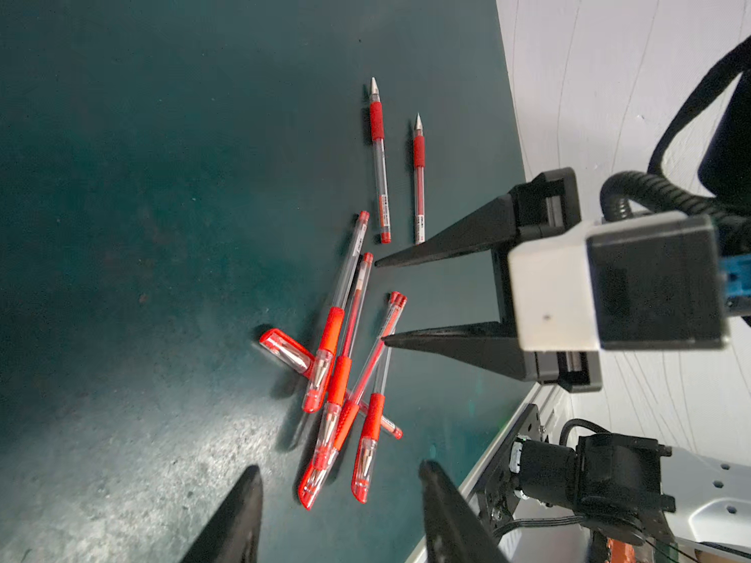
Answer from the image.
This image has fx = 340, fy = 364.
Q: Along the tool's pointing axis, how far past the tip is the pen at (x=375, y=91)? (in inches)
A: 10.7 inches
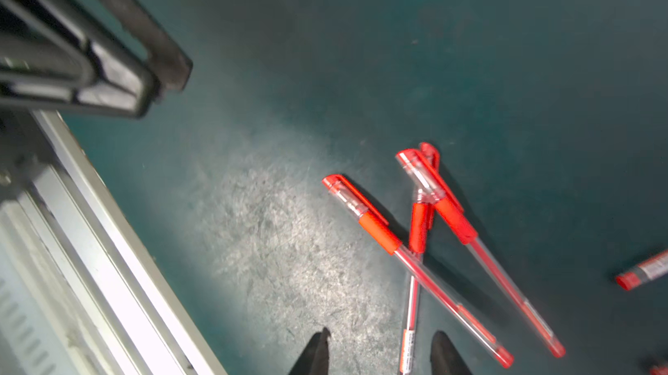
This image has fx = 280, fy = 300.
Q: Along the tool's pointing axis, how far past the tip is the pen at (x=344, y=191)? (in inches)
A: 4.1 inches
